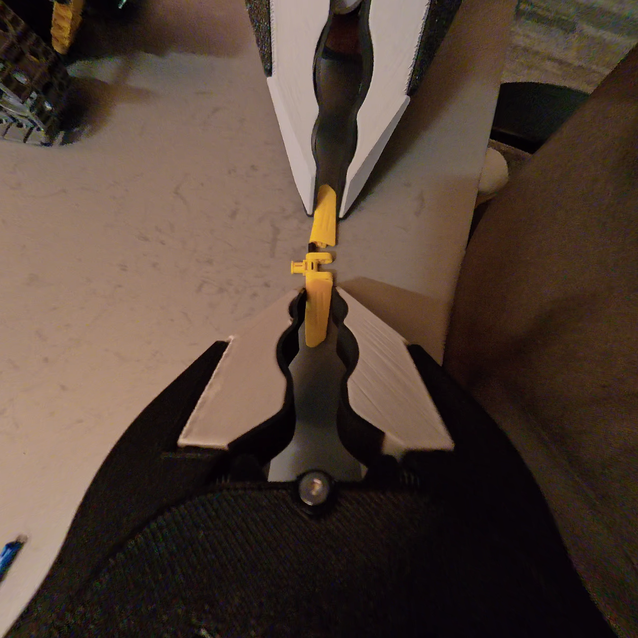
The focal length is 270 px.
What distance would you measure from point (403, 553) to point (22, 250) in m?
0.226

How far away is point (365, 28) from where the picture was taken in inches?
4.57

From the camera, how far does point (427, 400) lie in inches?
2.94

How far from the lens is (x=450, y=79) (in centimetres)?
19.7

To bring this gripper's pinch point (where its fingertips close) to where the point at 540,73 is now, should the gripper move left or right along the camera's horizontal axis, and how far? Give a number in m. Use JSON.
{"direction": "right", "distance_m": 0.986}

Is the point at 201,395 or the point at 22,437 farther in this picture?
the point at 22,437

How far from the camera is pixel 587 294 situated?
9.4 centimetres

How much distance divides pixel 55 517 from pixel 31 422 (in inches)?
1.83

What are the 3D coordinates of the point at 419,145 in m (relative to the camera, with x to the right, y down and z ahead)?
(0.068, -0.119, 0.183)

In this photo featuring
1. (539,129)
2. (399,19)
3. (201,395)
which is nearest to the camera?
(201,395)

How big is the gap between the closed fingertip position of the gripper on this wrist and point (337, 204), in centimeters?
5.5

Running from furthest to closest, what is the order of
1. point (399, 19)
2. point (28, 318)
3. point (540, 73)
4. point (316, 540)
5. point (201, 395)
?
point (540, 73) > point (28, 318) > point (399, 19) > point (201, 395) > point (316, 540)

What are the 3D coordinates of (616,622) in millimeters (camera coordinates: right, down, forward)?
(98, 100, 88)

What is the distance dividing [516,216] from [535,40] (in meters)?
1.895

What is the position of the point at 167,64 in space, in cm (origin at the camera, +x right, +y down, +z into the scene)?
(-10.6, -17.8, 18.8)

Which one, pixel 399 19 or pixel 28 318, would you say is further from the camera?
pixel 28 318

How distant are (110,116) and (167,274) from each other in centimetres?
12.1

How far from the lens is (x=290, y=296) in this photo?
0.124 meters

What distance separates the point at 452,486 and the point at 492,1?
0.353m

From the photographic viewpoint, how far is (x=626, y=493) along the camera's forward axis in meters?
0.083

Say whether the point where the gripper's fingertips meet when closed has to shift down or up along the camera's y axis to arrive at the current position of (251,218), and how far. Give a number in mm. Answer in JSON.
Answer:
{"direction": "up", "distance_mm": 47}

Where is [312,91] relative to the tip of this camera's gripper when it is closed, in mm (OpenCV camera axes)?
(-3, -90, -30)

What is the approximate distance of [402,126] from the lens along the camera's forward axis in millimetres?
186

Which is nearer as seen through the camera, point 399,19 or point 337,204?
point 399,19

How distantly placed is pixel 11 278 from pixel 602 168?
28.5 cm

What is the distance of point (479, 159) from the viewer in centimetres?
18.3

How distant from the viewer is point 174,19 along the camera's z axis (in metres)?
0.197
